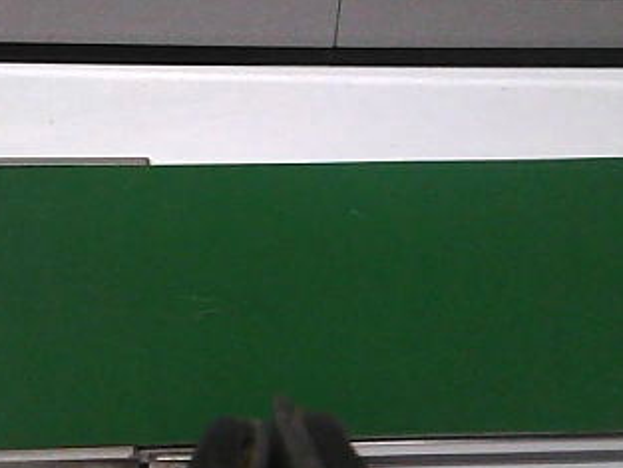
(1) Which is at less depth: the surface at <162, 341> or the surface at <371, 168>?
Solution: The surface at <162, 341>.
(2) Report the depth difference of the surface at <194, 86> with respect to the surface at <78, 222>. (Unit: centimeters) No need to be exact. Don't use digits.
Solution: Twenty centimetres.
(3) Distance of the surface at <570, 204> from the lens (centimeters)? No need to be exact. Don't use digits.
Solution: Forty-three centimetres.
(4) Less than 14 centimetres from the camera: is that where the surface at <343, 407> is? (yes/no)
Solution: No.
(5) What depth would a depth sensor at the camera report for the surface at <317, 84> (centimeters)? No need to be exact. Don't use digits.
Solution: Sixty-one centimetres.
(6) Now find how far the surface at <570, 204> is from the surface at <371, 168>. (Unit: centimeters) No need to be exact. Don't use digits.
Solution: Nine centimetres.
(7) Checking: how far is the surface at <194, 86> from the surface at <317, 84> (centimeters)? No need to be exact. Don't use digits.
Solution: Eight centimetres.
